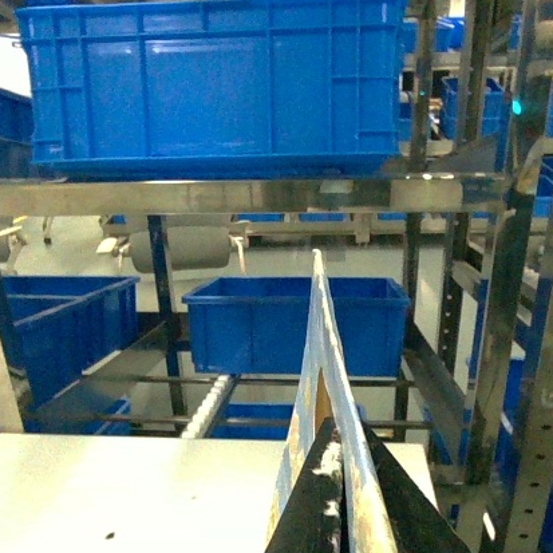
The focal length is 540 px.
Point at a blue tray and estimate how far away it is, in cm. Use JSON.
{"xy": [117, 70], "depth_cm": 56.8}
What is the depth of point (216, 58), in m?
0.559
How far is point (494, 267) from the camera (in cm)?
61.4
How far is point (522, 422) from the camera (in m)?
0.727
